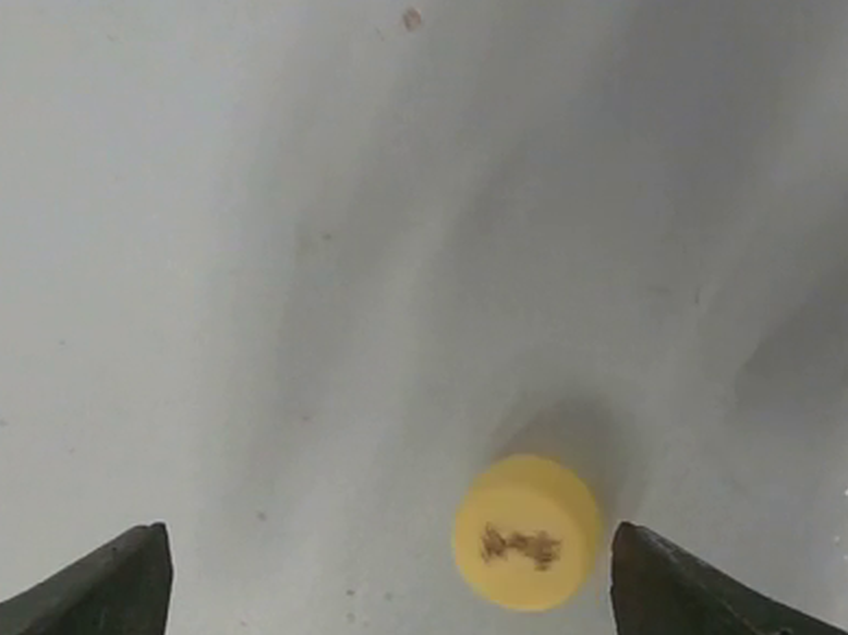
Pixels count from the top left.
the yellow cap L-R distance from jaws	3 centimetres to the right
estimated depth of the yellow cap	17 centimetres
